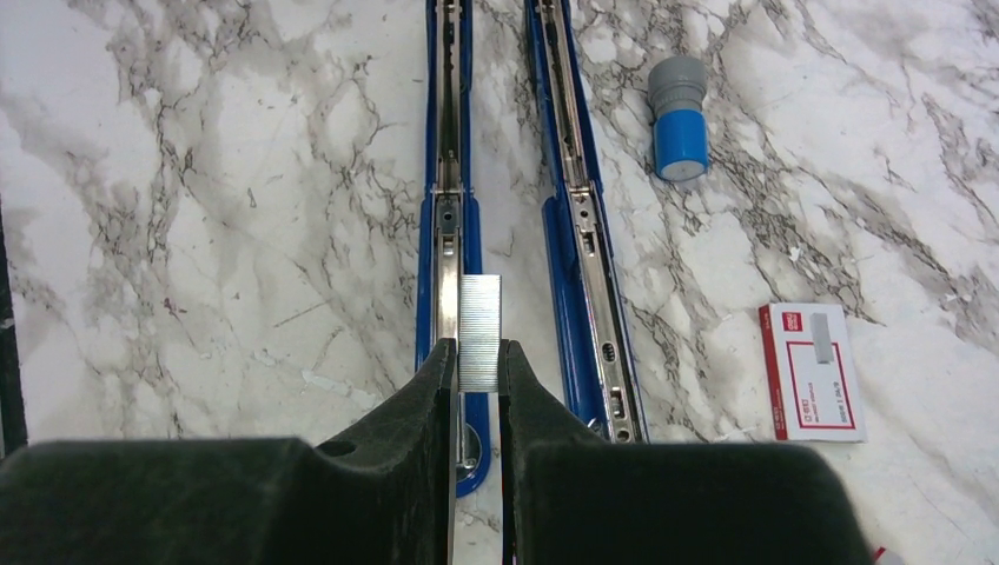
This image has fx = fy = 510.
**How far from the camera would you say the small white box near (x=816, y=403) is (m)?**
about 0.245 m

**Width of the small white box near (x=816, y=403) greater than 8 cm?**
nope

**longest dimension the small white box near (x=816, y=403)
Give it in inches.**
about 2.6 in

